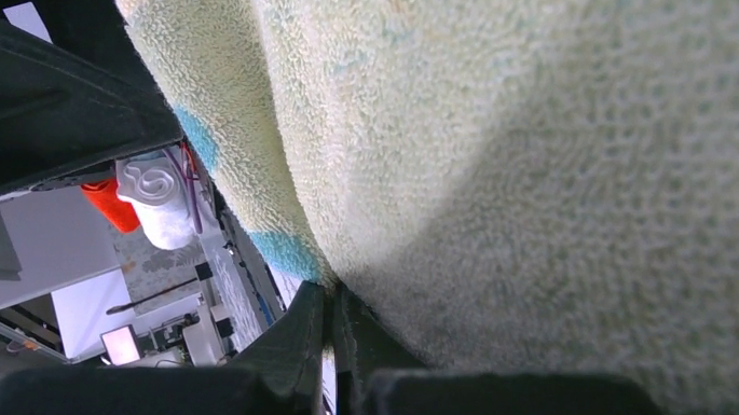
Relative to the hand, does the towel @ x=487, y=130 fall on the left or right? right
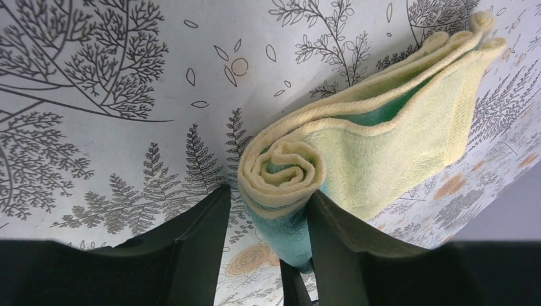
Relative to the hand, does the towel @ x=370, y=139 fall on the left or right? right
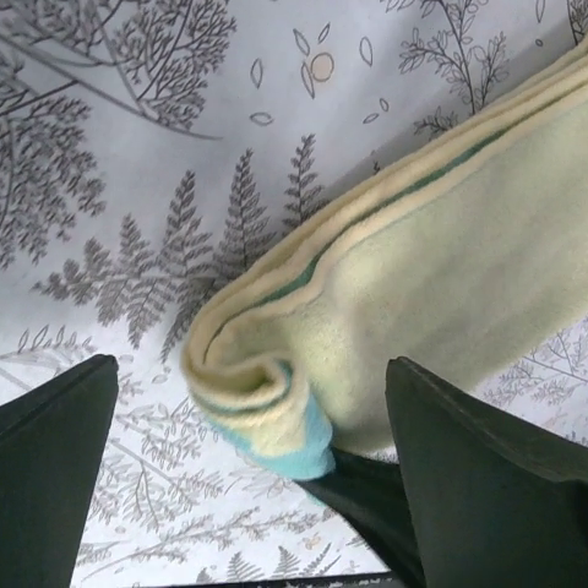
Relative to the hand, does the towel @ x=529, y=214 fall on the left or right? right
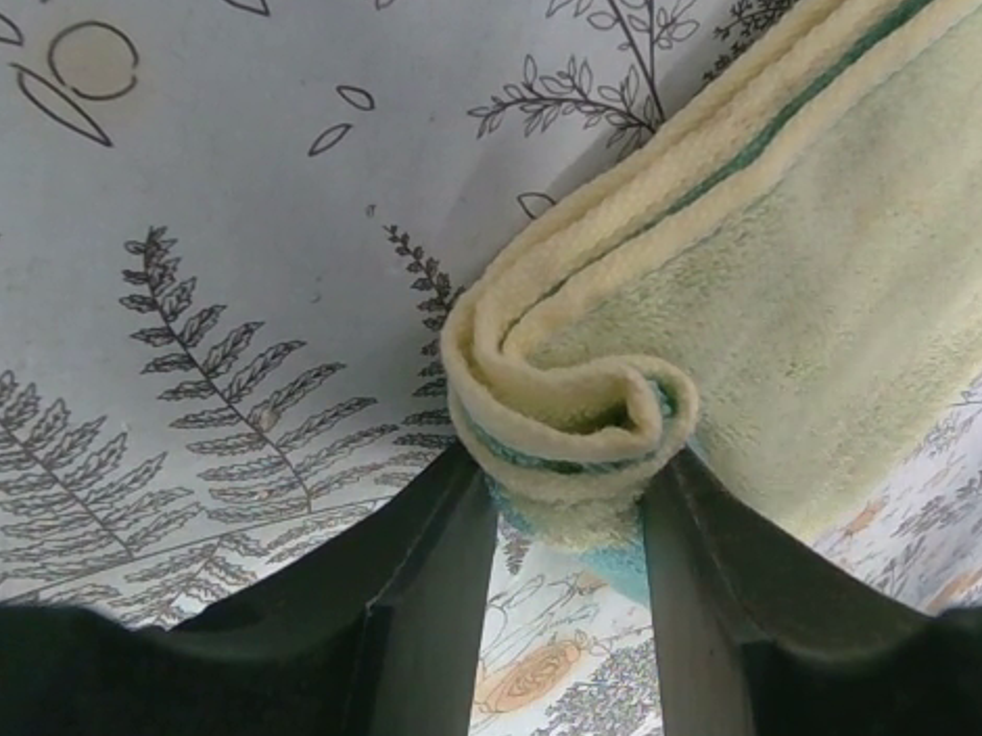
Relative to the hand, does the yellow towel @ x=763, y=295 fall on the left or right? right
